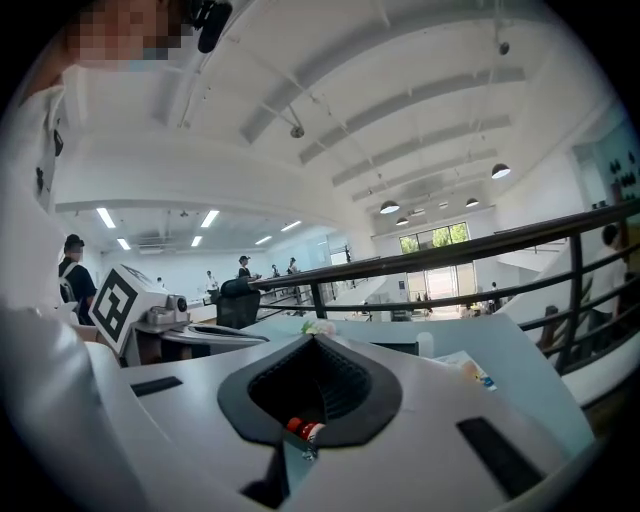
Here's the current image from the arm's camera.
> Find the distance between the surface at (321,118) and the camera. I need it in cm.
229.9cm
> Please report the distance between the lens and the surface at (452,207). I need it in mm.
4689mm
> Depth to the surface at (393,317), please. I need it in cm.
626.1cm
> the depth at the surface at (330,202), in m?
4.440m
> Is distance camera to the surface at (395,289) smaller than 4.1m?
No
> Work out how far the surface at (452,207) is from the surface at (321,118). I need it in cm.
588.0cm
